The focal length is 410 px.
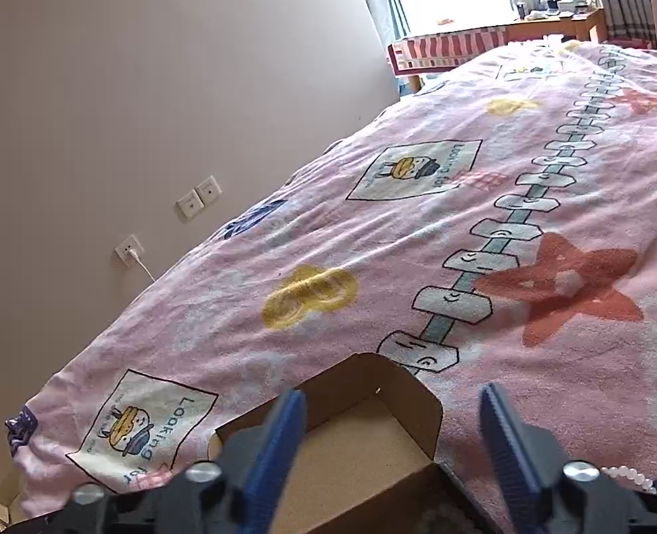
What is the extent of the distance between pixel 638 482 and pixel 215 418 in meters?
0.39

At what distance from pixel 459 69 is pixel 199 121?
3.165 ft

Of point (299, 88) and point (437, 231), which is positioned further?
point (299, 88)

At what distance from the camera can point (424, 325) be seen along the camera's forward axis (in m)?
0.39

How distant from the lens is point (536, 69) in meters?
0.87

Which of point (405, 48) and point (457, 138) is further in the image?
point (405, 48)

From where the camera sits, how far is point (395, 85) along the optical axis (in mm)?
2059

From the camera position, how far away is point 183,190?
1482mm

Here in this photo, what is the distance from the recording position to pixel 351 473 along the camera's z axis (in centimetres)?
27.5

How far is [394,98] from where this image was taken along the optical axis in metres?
2.09

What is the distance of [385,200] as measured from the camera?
2.009ft

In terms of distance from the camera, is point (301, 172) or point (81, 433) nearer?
point (81, 433)

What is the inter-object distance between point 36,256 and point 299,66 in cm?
131.6

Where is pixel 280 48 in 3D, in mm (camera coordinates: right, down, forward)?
(-232, -935, 1574)

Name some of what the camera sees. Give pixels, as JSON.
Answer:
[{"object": "wooden desk", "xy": [515, 38]}]

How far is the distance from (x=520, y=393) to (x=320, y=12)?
1875mm

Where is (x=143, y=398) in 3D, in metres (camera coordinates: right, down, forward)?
(-0.242, 0.162, 0.466)

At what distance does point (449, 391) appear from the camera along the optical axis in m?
0.32
